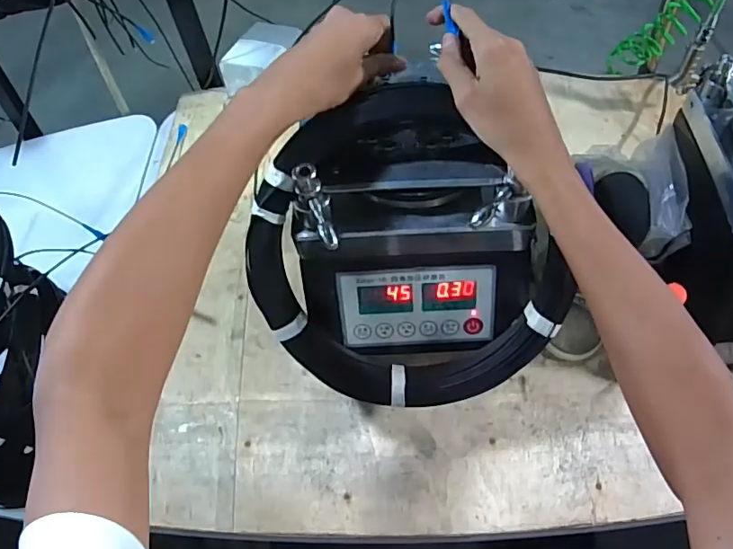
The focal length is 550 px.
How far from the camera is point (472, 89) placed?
39.8 centimetres

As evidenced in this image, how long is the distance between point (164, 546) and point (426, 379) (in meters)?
1.006

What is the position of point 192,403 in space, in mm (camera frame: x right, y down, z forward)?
(-220, 160, 660)

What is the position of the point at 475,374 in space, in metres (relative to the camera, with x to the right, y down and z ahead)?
(0.104, 0.095, 0.514)

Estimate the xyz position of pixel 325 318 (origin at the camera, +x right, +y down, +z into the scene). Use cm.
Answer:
(-4.0, 4.3, 54.6)

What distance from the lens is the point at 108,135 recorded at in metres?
0.991

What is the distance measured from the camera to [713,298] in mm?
557

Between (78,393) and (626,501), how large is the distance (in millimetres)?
578

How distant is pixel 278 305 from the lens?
510mm

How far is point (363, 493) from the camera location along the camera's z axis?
0.591 m

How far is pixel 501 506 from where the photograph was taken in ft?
1.872

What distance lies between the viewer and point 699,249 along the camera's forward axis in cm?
57.8

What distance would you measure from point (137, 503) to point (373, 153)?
34.1 centimetres

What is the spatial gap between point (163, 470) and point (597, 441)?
0.531m

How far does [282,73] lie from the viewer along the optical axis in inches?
15.29

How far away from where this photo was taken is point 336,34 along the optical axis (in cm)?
40.1
